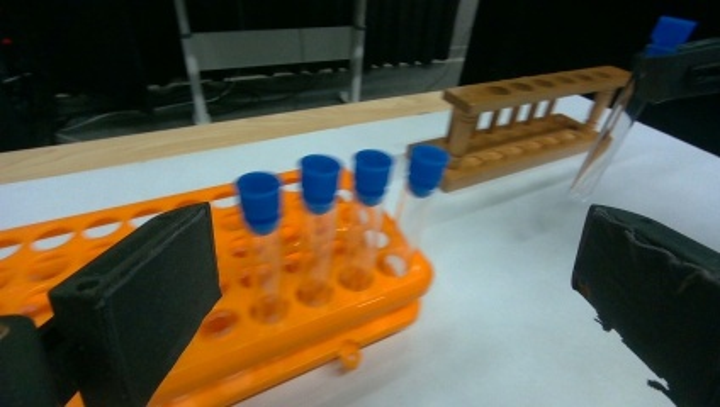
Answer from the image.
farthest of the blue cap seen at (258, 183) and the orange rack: The orange rack
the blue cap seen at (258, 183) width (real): 12 mm
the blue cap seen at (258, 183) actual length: 22 mm
